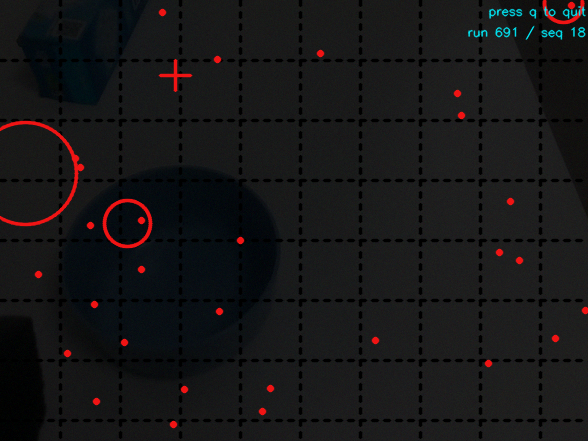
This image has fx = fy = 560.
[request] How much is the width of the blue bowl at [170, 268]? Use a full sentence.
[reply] The blue bowl at [170, 268] measures 0.132m across.
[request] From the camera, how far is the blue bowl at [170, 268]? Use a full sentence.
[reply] Looking through the camera, the blue bowl at [170, 268] is about 0.398m away.
